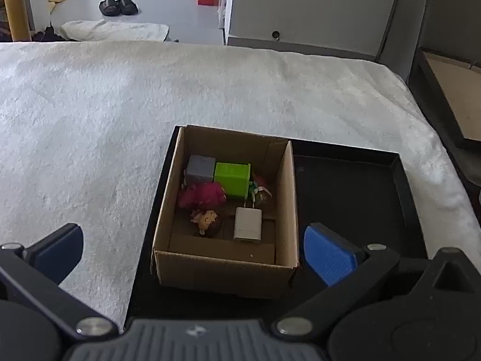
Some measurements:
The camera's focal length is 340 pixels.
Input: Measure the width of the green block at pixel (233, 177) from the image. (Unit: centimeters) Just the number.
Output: 4.7
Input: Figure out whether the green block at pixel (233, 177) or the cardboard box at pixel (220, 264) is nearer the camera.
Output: cardboard box
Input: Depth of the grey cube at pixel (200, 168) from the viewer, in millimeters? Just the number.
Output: 466
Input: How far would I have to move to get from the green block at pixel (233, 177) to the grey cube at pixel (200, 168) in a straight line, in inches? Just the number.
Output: 1.9
